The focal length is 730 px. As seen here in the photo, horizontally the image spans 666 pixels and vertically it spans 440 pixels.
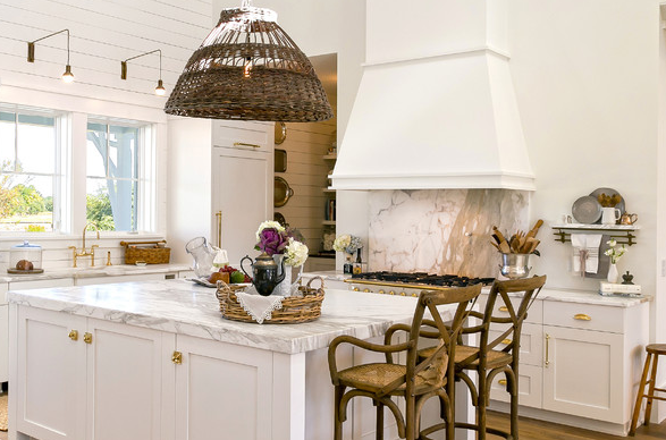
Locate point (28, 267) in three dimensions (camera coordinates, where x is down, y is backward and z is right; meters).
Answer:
(0.37, -5.54, -2.38)

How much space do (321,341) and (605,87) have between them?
11.3 feet

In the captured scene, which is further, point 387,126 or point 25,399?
point 387,126

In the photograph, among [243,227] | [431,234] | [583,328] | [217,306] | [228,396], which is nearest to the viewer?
[228,396]

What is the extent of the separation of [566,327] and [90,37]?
455 centimetres

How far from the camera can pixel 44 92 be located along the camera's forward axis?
5.98 m

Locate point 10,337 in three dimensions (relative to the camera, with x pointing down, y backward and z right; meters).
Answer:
(0.66, -3.97, -1.81)

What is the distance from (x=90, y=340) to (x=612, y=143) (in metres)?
3.82

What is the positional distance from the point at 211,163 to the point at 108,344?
3.73 m

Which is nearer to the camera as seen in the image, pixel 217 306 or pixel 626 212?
pixel 217 306

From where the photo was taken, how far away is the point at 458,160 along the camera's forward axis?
5.31 metres

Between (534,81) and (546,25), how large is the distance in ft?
1.34

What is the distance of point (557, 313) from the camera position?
5.05 meters

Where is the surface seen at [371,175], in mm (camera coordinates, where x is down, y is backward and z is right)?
(-345, -5711, 287)

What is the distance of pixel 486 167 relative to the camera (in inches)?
204

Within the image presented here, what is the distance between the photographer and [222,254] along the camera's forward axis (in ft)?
14.0

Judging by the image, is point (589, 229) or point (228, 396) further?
point (589, 229)

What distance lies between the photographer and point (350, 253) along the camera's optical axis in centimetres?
641

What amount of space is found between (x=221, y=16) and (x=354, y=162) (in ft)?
8.50

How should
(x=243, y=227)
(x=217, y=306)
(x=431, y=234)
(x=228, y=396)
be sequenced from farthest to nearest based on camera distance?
(x=243, y=227) > (x=431, y=234) > (x=217, y=306) > (x=228, y=396)

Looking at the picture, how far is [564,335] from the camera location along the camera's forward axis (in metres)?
5.04

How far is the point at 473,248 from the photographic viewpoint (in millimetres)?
5803

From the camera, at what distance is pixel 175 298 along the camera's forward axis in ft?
12.5
